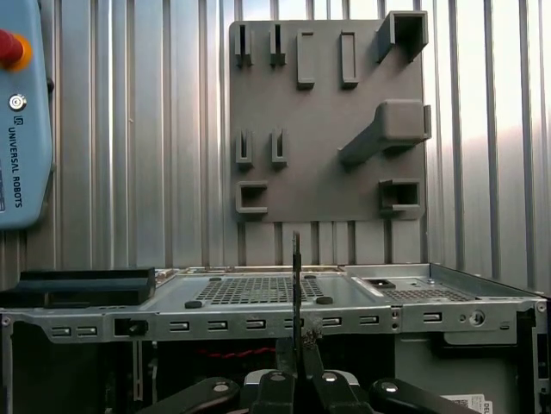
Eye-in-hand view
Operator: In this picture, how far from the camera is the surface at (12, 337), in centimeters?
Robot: 20.4
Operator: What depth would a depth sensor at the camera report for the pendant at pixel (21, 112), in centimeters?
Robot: 33.0
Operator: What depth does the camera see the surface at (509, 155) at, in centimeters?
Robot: 37.0
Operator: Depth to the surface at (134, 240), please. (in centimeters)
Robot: 36.4
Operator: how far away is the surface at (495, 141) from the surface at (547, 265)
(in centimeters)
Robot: 14.6
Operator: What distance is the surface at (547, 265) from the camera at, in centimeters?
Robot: 36.8
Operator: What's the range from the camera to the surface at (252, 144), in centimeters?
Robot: 36.2
